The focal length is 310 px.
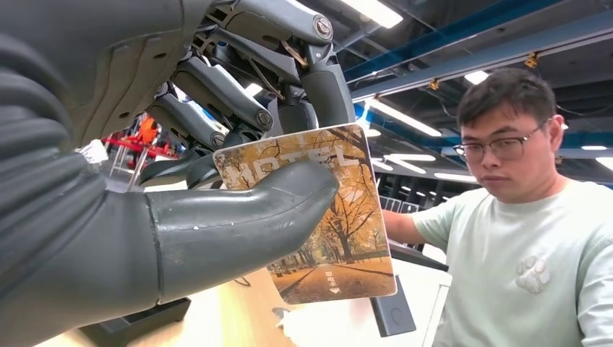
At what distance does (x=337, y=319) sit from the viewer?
39.9 cm

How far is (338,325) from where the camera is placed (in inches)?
15.72

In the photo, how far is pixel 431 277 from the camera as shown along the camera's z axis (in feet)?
1.46

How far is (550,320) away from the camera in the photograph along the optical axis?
0.47 metres

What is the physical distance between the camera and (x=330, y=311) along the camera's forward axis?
0.40m

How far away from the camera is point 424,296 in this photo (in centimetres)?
44.0

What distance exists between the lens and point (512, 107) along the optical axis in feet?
1.64

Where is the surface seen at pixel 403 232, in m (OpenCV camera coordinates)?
(0.253, 0.148, 0.820)

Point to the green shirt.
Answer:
(520, 261)

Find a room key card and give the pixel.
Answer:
[328,217]

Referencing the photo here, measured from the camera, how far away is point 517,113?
50.1 centimetres
